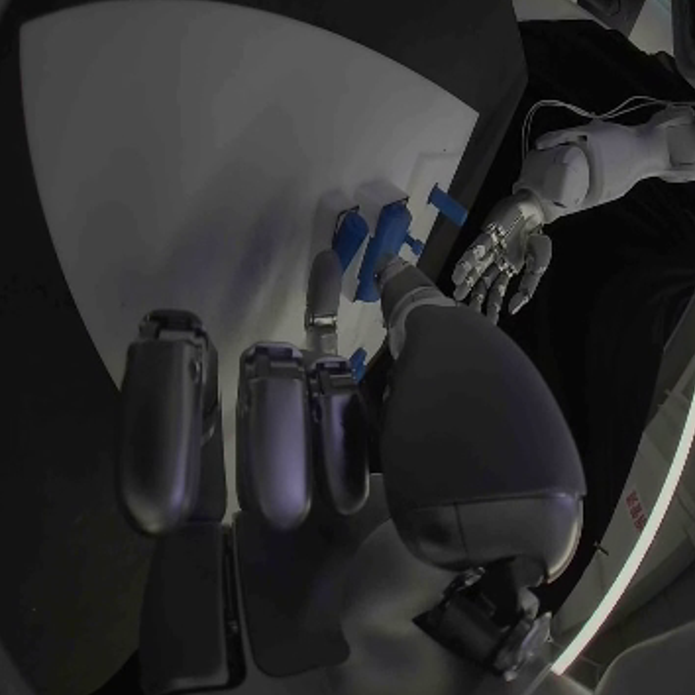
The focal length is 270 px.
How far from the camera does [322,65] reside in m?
0.087

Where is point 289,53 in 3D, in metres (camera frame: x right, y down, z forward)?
(-0.023, -0.087, 0.074)

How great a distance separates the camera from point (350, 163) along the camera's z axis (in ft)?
0.462

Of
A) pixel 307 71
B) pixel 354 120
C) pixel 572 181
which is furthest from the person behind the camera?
pixel 572 181

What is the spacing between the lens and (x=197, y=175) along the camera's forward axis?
78 mm

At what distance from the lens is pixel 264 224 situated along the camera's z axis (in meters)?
0.119

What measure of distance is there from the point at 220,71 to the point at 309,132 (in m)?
0.051

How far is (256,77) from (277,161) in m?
0.034

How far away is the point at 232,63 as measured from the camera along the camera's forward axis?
62 mm

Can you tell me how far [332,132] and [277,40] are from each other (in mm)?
52

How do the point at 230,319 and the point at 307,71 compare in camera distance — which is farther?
the point at 230,319

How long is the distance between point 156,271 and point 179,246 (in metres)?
0.012

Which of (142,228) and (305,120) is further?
(305,120)

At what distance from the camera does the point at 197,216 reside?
8.8cm

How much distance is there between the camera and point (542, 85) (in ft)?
2.282

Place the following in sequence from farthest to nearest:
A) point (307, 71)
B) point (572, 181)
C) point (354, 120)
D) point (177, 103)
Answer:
point (572, 181) > point (354, 120) > point (307, 71) > point (177, 103)

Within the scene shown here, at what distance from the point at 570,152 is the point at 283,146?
41.6 centimetres

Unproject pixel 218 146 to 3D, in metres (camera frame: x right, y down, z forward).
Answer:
(-0.047, -0.056, 0.078)

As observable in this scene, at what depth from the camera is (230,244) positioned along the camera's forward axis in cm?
11.0

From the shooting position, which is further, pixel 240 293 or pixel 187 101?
pixel 240 293

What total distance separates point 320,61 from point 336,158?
0.047 meters

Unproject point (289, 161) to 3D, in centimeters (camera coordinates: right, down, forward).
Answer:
(-2.7, -6.7, 10.8)

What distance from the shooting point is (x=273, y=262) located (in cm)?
14.2
